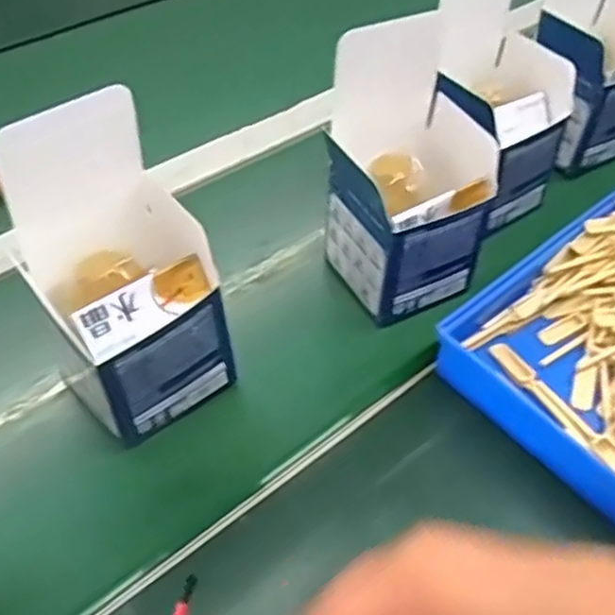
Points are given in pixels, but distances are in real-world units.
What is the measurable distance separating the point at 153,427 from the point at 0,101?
22.58 inches

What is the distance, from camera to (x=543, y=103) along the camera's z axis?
0.55 meters

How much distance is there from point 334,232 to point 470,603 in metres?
0.31

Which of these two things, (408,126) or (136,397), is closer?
(136,397)

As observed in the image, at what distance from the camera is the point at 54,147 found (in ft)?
1.25

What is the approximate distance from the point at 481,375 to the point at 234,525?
0.550 feet

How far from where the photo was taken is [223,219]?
0.57 metres

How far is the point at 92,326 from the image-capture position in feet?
1.30

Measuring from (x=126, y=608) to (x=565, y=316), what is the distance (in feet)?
1.08

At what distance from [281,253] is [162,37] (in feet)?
1.37

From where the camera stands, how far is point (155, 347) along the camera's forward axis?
1.305 ft

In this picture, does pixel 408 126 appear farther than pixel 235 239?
No

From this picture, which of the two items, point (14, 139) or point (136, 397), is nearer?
point (14, 139)

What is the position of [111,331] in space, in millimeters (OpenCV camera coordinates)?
(-107, 13, 401)

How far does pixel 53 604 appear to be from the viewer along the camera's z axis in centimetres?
47.1

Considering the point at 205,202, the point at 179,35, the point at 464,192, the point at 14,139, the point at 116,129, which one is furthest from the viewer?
the point at 179,35

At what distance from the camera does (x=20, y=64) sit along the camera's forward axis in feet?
2.74

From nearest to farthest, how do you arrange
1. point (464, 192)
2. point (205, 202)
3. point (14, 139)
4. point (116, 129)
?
point (14, 139), point (116, 129), point (464, 192), point (205, 202)

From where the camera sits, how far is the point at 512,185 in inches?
21.88

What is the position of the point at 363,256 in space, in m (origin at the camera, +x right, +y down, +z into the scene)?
(0.038, -0.035, 0.496)

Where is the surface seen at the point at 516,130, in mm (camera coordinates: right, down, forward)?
(156, -132, 534)

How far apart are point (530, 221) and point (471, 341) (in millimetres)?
249

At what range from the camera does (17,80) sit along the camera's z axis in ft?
2.76
